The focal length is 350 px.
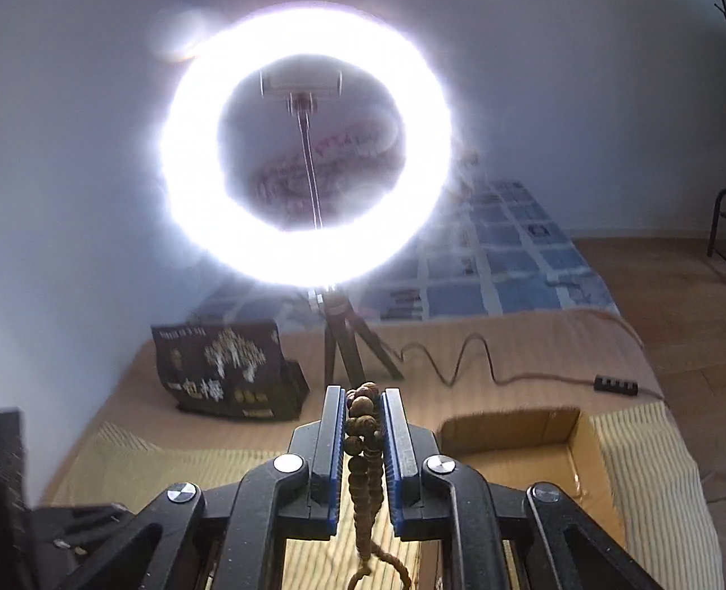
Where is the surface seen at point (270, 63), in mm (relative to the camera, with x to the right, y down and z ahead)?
(-77, -196, 238)

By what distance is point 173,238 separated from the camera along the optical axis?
0.798m

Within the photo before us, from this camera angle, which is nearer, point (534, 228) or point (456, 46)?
point (534, 228)

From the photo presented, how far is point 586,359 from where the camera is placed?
0.434 meters

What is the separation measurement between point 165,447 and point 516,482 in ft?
1.593

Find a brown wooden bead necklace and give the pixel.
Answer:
(362, 455)

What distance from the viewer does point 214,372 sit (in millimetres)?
456

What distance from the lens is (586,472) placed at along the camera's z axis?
266mm

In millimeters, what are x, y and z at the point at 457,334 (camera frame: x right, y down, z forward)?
(156, 65, 557)

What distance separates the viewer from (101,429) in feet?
1.532

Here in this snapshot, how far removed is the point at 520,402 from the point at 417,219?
27.5 centimetres

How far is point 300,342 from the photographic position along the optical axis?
0.628 metres

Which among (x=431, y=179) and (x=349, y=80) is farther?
(x=431, y=179)

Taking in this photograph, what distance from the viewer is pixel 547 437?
1.073ft

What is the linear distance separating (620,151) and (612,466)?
62.17 inches

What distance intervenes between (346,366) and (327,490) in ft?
1.098

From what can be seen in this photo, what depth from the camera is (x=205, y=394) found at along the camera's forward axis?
0.461 meters

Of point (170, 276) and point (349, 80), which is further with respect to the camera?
point (170, 276)
